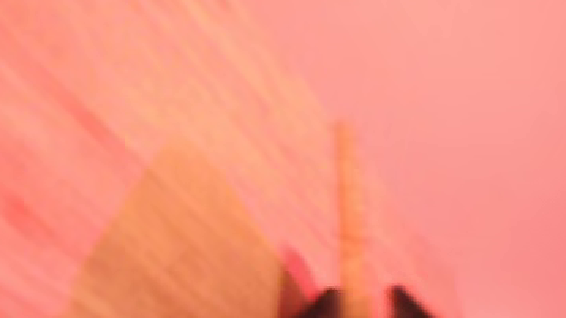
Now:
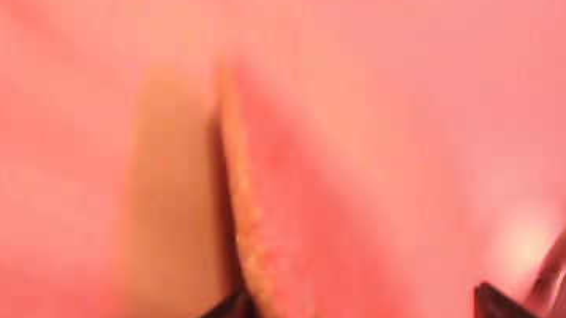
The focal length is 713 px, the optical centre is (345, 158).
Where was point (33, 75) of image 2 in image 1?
[85, 187]
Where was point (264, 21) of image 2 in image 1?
[285, 154]
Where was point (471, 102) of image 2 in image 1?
[465, 251]
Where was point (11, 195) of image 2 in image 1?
[52, 298]
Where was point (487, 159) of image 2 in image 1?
[475, 309]
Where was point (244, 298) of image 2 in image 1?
on the gripper
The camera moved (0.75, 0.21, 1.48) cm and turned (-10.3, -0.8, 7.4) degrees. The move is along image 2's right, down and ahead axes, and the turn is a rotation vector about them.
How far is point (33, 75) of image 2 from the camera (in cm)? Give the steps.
Same point in image 1: (85, 187)
Lens distortion: small
With the camera's turn undone = (85, 187) rotated by (10.3, 0.8, -7.4) degrees = (93, 92)
Disparity in x = 93 - 33 = 60 px
Pixels from centre = 93 - 345 = -252 px
Depth = (focal length * move right - pixels from centre * move ahead) / disparity = (713 * 0.75 - (-252) * 1.48) / 60 = (534.75 - (-372.96)) / 60 = 907.71 / 60 = 15.1 cm
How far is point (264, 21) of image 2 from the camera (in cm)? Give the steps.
Same point in image 1: (285, 154)
Lens distortion: small
With the camera's turn undone = (285, 154) rotated by (10.3, 0.8, -7.4) degrees = (286, 32)
Disparity in x = 286 - 264 = 22 px
Pixels from centre = 286 - 345 = -59 px
Depth = (focal length * move right - pixels from centre * move ahead) / disparity = (713 * 0.75 - (-59) * 1.48) / 22 = (534.75 - (-87.32)) / 22 = 622.07 / 22 = 28.3 cm
